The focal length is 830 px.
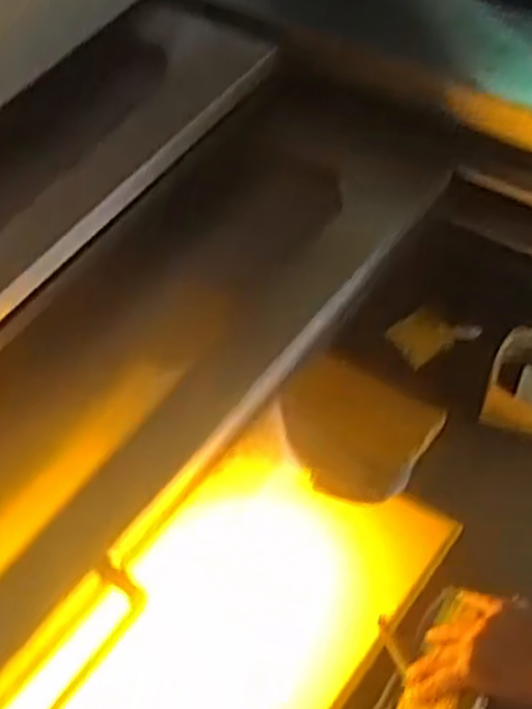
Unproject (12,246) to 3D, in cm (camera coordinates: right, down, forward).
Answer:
(-33.4, -14.1, 111.5)

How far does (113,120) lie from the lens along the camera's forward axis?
1117 millimetres

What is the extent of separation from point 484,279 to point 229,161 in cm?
39.3

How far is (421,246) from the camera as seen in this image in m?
1.139

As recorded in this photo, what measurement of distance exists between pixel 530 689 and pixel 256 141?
2.423 ft

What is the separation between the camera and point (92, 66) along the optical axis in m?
1.042

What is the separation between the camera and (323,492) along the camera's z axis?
39.18 inches

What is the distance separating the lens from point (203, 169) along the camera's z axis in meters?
1.153

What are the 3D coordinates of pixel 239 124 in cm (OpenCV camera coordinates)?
(-3.4, -28.6, 107.7)

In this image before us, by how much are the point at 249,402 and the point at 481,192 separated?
0.420 metres

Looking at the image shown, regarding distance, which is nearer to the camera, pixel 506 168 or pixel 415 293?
pixel 506 168

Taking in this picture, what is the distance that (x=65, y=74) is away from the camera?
1.013 metres

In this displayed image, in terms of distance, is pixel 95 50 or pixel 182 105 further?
pixel 182 105

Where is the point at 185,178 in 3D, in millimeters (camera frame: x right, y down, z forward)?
(-111, -239, 1169)

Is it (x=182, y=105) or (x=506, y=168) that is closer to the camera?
(x=506, y=168)

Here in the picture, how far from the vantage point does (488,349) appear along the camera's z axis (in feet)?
3.701

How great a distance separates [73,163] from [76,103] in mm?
81

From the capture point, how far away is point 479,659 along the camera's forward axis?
0.700 m

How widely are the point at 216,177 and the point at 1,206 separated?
11.34 inches

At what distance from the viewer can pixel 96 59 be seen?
1040mm

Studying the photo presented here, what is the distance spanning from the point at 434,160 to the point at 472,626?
648 millimetres
